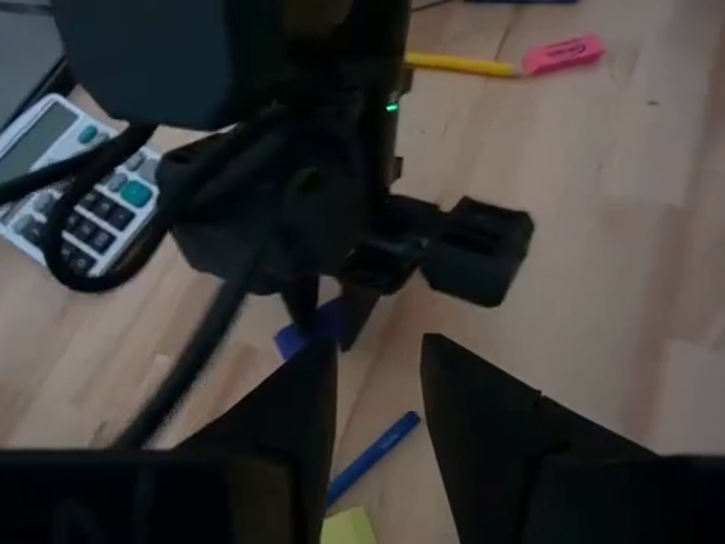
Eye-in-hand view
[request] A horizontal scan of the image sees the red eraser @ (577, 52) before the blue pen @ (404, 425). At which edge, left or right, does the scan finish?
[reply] Left
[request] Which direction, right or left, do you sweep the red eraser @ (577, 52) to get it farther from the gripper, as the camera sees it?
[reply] Right
